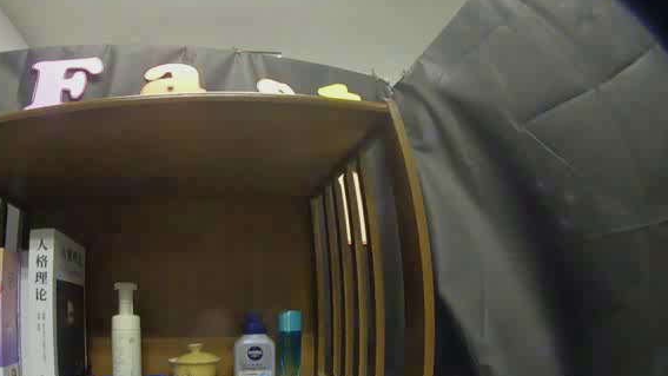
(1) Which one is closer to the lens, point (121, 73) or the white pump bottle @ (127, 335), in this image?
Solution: the white pump bottle @ (127, 335)
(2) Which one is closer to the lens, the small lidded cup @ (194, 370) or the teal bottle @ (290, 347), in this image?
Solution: the small lidded cup
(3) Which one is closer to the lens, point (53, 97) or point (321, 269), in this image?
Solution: point (321, 269)
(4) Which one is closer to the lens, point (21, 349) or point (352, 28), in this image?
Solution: point (21, 349)
